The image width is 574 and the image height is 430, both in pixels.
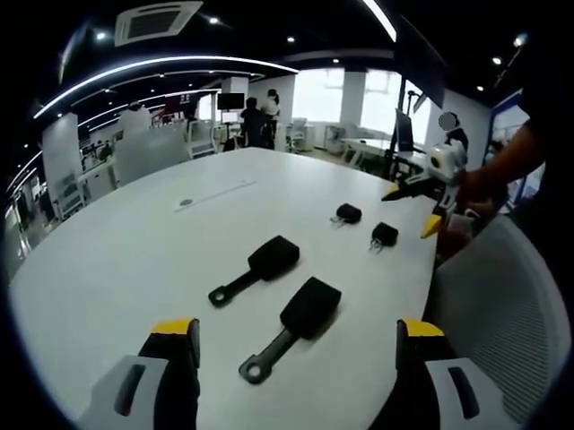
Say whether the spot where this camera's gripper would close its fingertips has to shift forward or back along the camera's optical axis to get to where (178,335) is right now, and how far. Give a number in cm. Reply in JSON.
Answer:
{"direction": "back", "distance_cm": 4.9}

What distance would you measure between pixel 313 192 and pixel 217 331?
0.447m

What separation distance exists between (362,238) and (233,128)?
3.634 m

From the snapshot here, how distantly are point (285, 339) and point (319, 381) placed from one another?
65 millimetres

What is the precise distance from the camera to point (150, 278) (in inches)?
9.79

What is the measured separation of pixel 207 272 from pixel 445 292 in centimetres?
40.5

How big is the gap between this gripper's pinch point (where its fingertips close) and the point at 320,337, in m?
0.118

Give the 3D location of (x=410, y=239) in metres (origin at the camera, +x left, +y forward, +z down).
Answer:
(-0.261, 0.376, 0.025)

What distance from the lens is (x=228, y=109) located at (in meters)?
2.814

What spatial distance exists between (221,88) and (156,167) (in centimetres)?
584.2

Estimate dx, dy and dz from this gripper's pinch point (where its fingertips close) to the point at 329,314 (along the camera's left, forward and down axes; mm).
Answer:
(-38, 97, 47)

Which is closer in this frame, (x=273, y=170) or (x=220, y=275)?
(x=220, y=275)

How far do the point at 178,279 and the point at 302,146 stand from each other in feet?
14.739

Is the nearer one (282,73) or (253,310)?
(253,310)

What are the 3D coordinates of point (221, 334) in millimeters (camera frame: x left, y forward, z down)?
(92, 196, 131)

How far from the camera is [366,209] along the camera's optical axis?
18.94 inches

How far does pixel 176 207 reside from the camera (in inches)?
17.60

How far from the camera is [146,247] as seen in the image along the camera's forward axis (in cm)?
30.8

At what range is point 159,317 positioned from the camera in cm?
19.5

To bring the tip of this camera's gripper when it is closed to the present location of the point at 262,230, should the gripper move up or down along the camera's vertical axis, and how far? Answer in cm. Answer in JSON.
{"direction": "up", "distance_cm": 5.4}

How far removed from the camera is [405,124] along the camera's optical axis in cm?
78.3

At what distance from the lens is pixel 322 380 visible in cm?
15.7

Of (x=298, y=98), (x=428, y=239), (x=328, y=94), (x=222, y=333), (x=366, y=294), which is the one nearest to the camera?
(x=222, y=333)

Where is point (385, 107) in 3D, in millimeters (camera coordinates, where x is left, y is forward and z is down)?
(-2024, 3304, -2729)

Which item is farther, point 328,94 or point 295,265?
point 328,94

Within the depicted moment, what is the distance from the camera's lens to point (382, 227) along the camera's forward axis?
36.9cm

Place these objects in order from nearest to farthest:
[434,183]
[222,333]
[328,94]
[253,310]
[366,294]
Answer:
1. [222,333]
2. [253,310]
3. [366,294]
4. [434,183]
5. [328,94]
